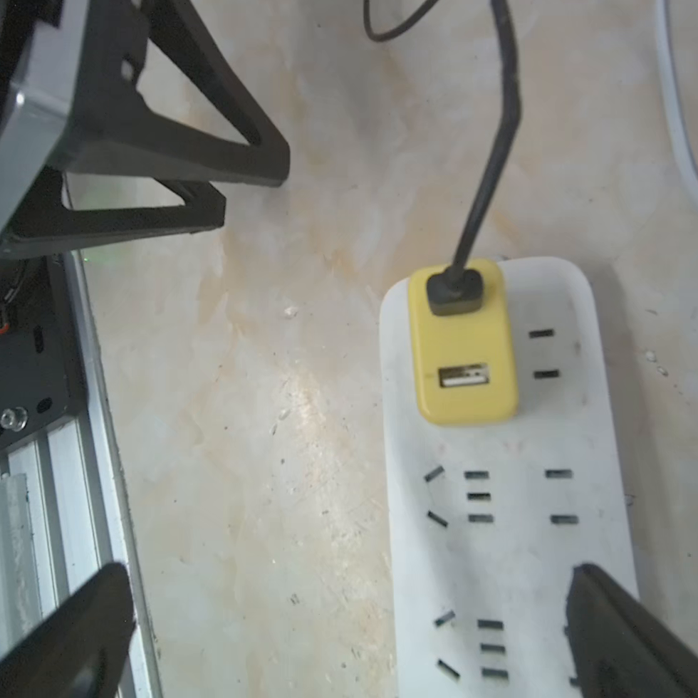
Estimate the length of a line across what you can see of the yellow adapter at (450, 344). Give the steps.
Actual span ≈ 2.5 cm
Endpoints: (411, 349), (510, 338)
Span in the image = sqrt((510 - 411)^2 + (349 - 338)^2) = 100 px
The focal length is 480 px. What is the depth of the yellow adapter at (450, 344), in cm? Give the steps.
Depth = focal length * actual span / span in the image = 480 * 2.5 / 100 = 12.0 cm
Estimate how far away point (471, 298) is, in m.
0.120
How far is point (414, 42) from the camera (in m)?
0.228
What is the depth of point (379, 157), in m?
0.222
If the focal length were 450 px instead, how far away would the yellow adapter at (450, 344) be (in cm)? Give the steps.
Depth = focal length * actual span / span in the image = 450 * 2.5 / 100 = 11.2 cm
